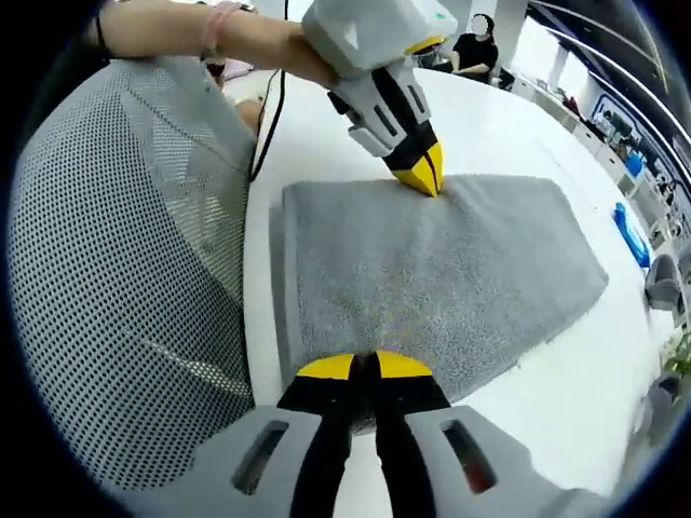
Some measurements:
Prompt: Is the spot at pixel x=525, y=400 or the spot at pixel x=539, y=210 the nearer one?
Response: spot at pixel x=525, y=400

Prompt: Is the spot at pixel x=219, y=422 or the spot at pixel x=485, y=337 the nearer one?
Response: spot at pixel x=219, y=422

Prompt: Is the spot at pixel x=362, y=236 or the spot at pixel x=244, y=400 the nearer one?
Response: spot at pixel x=244, y=400

